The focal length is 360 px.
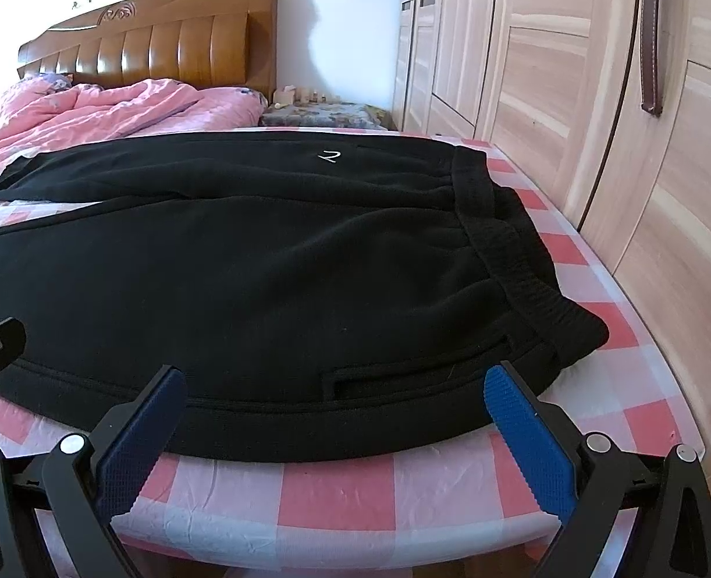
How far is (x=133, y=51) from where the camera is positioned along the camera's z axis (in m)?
1.24

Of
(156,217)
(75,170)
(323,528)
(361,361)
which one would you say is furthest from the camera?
(75,170)

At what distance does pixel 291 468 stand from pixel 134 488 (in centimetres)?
10.5

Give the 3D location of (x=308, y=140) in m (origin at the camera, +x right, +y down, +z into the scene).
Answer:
(-0.064, -0.207, 0.472)

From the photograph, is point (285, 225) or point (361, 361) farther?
point (285, 225)

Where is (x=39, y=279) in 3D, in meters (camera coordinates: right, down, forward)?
(-0.281, -0.004, 0.230)

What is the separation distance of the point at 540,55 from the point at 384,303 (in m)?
0.45

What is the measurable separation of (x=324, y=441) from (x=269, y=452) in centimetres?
2.8

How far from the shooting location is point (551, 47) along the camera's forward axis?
352 millimetres

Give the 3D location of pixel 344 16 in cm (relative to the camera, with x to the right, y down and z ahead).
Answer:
(-3.4, -128.1, 134.3)

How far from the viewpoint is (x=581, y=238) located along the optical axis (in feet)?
1.13

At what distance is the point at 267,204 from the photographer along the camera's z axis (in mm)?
318

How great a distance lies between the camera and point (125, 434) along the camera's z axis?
0.221 ft

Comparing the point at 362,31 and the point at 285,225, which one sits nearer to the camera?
the point at 285,225

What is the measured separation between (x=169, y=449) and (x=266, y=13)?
5.770 feet

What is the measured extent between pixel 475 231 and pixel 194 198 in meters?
0.27

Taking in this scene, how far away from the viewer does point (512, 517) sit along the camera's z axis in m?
0.14

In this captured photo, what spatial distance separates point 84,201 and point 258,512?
395 mm

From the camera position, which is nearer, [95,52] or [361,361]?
[361,361]

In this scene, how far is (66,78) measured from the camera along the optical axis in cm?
117.8

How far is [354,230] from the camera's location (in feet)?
0.93

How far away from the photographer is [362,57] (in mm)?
1484

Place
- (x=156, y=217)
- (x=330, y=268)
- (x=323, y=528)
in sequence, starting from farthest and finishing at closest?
(x=156, y=217)
(x=330, y=268)
(x=323, y=528)
